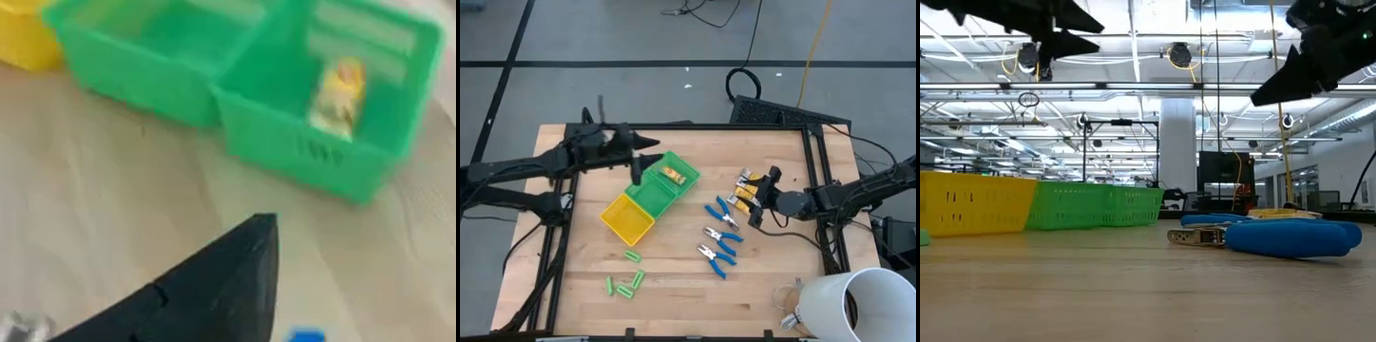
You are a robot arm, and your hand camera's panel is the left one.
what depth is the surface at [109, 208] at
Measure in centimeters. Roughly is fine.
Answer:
About 32 cm
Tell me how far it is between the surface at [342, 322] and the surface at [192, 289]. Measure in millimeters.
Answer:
About 225 mm
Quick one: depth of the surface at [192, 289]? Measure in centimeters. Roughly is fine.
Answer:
About 8 cm
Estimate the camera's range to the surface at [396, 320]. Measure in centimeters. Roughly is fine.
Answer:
About 29 cm
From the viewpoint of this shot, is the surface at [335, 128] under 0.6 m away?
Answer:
Yes
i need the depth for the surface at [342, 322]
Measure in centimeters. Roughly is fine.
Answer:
About 28 cm
